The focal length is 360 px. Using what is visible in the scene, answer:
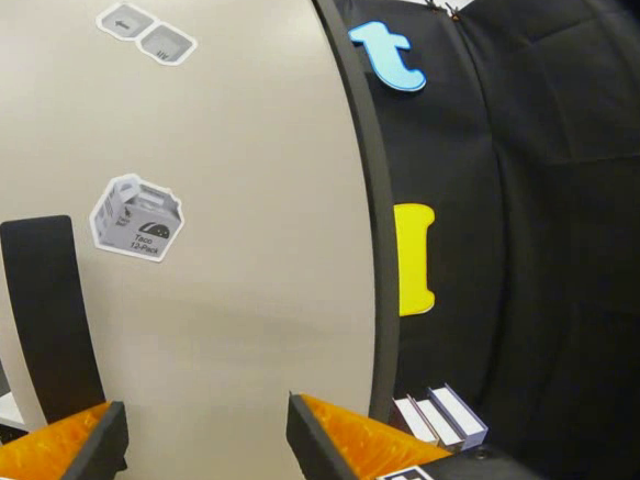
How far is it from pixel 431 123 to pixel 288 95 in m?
0.91

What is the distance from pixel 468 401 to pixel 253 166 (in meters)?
1.17

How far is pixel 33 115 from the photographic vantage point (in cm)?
13.9

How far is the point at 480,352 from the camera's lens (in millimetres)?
993

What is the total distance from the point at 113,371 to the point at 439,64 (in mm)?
1238

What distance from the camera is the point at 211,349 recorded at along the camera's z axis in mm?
179

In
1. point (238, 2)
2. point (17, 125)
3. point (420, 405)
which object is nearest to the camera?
point (17, 125)

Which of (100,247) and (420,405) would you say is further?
(420,405)

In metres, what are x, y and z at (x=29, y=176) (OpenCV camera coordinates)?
(-0.152, -0.042, 0.139)

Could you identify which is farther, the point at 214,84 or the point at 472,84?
the point at 472,84

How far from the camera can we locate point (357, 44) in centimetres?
97.1

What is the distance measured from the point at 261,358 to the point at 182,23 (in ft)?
0.77

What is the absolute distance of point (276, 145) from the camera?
19.0 centimetres

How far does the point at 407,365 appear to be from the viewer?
0.96 meters

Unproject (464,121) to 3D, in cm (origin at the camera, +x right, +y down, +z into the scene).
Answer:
(48.1, -39.8, 98.8)

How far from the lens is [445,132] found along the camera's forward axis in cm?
97.6

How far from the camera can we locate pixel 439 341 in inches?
38.33

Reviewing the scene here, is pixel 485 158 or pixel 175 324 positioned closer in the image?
pixel 175 324

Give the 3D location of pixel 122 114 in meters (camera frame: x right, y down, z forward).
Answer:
(-0.101, -0.080, 0.158)

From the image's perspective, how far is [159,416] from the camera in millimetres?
166

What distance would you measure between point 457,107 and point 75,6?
107.4 centimetres

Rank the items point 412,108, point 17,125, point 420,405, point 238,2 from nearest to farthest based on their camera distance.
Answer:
point 17,125 < point 238,2 < point 420,405 < point 412,108
